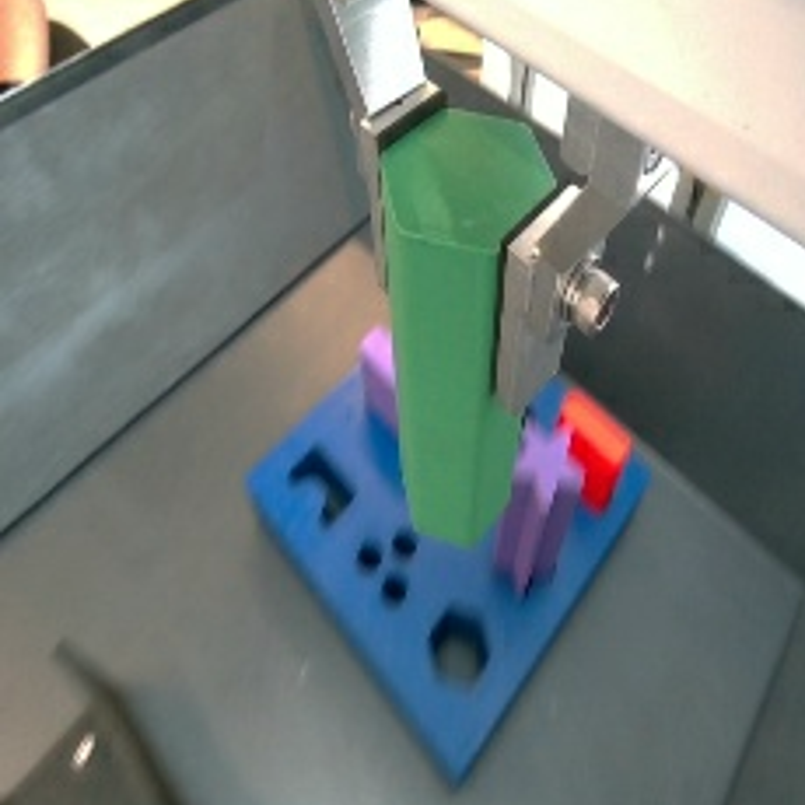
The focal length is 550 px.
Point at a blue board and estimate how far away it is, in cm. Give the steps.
Location: (526, 659)
Endpoints: (278, 449), (558, 628)
Span in pixels = √((558 - 278)² + (628 - 449)²) = 332 px
True span ≈ 23.6 cm
Distance from the camera = focal length · true span / span in pixels = 550 · 23.6 / 332 = 39.1 cm
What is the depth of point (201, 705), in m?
0.401
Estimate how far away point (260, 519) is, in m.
0.464
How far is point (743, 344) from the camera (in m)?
0.405
